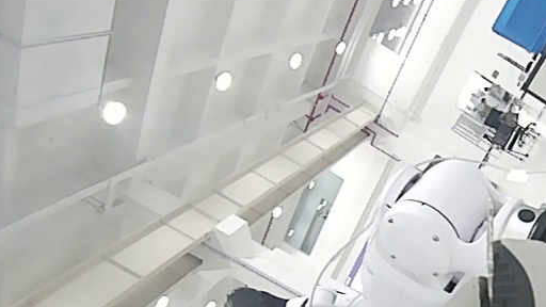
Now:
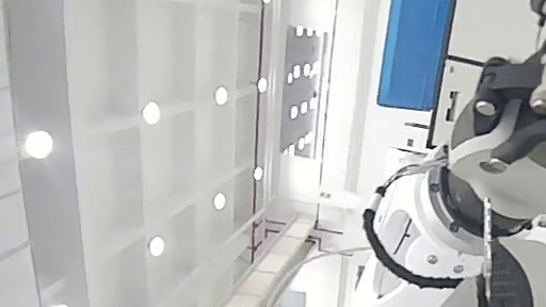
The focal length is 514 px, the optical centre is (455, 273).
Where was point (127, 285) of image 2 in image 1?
[183, 108]
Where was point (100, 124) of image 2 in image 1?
out of view
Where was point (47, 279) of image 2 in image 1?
[114, 74]
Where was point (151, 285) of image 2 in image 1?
[206, 116]
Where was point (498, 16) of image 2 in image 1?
out of view
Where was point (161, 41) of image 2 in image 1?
out of view
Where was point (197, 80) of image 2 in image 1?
out of view
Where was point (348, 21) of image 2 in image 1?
out of view
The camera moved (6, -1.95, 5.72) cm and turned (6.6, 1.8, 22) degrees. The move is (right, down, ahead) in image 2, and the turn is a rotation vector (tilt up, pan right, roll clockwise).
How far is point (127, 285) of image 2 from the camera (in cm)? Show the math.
Same point in image 1: (183, 108)
Lens distortion: too large to triangulate
Depth by eye ~ 456.6 cm
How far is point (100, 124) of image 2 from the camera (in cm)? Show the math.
Same point in image 1: out of view, so can't triangulate
Depth by eye ~ 400.7 cm
